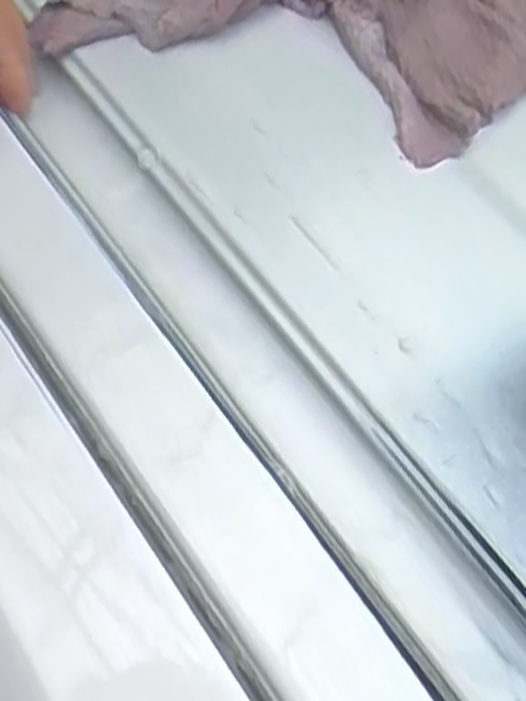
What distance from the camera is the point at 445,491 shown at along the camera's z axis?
25.6 cm

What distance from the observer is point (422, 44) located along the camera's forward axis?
0.302 m

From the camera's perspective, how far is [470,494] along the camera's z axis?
0.253 m

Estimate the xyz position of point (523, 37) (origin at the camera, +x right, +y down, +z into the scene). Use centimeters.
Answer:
(8.5, -10.3, 30.9)

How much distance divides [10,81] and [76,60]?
0.025 m

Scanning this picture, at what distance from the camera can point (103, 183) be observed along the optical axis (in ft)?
1.049

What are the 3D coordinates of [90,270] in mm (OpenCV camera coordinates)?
(-60, -28, 308)

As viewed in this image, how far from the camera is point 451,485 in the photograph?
255mm

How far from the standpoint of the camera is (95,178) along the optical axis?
32.2cm

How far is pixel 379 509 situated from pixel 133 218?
13.4 cm

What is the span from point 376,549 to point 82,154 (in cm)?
17.2

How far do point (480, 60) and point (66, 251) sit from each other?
149 mm

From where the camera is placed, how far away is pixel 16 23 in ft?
0.983

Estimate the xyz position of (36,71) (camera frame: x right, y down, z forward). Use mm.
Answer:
(-82, -101, 319)

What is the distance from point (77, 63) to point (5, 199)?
0.064m

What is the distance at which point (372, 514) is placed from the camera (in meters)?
0.262

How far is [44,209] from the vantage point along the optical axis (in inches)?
11.40
